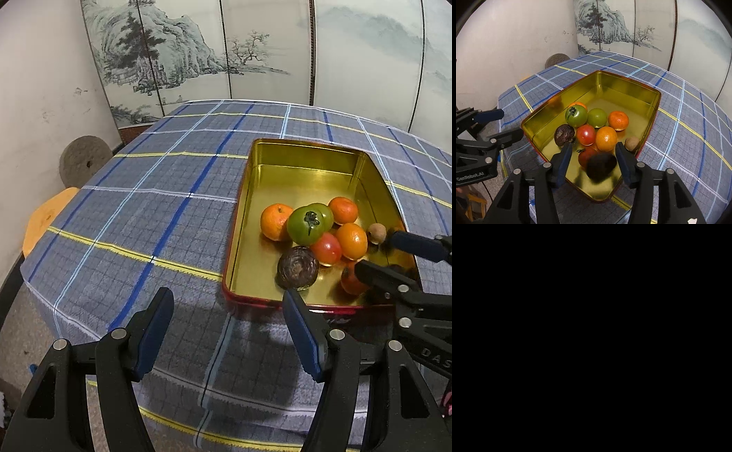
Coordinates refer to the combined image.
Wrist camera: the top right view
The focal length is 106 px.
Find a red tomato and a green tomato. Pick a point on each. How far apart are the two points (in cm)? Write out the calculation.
Red tomato: at (585, 134), depth ≈ 16.2 cm
Green tomato: at (576, 115), depth ≈ 15.6 cm
Gap across the image ≈ 3.2 cm
Depth gap = 16.2 - 15.6 = 0.6 cm
Distance = √(gap across the image² + depth gap²) = √(3.2² + 0.6²) = 3.3 cm
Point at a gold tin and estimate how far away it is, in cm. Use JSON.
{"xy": [625, 81], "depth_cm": 24.1}
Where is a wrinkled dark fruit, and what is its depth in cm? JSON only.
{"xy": [564, 135], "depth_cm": 16.0}
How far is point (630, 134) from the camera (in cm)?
18.8
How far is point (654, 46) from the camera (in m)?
0.658
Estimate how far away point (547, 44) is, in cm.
121.3
